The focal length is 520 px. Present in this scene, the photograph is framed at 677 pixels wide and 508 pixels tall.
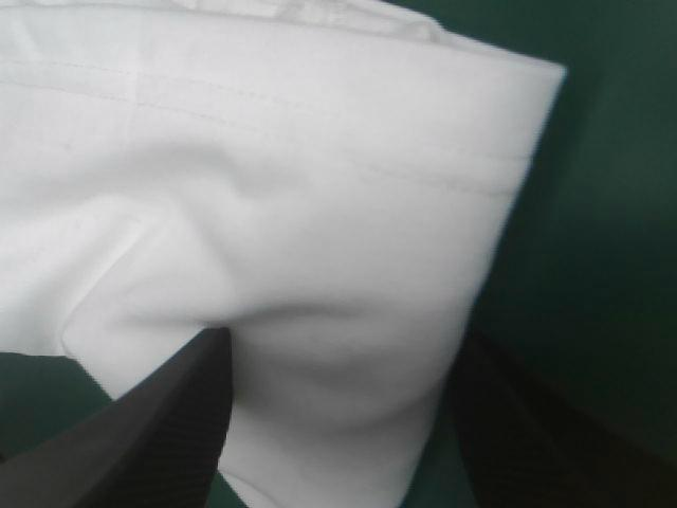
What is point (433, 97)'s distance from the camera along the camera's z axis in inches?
4.35

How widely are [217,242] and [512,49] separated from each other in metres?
0.082

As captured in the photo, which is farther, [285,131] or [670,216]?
[285,131]

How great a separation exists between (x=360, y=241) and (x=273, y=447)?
0.065 m

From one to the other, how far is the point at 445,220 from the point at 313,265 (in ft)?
0.103

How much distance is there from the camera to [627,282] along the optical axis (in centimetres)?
9.7

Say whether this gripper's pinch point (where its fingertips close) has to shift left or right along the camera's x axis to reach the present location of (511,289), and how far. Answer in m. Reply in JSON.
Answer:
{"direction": "right", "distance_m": 0.036}

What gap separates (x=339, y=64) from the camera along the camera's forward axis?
0.389 ft

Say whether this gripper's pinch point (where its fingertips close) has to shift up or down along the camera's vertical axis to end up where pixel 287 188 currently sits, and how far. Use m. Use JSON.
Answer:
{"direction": "up", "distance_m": 0.042}

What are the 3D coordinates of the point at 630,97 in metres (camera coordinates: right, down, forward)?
(0.050, -0.022, 0.090)

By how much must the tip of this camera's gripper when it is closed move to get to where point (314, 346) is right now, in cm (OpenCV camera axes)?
(-0.7, -0.4, 0.3)

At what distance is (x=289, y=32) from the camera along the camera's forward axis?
123 mm

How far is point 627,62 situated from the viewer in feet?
0.295

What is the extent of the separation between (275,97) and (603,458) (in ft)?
0.317

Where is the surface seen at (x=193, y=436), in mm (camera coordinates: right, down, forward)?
(-26, 37, 95)

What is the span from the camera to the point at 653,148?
0.292ft

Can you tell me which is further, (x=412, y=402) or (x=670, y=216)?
(x=412, y=402)

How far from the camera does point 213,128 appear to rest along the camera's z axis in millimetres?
131

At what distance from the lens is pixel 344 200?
0.117 metres

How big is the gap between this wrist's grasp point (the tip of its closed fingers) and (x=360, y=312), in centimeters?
1.4

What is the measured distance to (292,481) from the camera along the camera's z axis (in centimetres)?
14.3

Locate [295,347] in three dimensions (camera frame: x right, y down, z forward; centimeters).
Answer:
(-1.0, 2.9, 12.8)

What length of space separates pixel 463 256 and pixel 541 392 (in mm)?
32

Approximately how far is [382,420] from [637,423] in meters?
0.055

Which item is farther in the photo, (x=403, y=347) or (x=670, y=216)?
(x=403, y=347)
